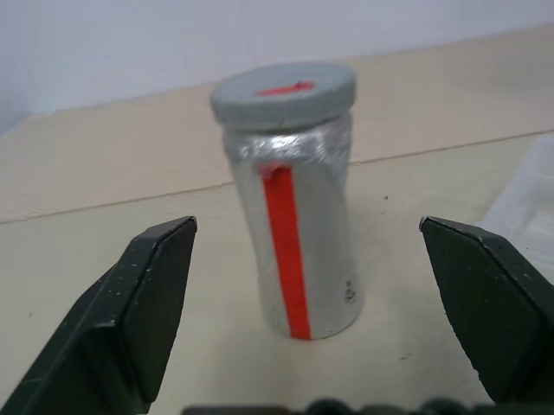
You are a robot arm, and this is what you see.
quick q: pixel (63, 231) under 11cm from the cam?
Nope
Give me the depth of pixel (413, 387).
12.9cm
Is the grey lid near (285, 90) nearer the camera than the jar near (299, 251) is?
Yep
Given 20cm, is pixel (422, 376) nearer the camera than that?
Yep
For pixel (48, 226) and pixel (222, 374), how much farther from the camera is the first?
13.4cm
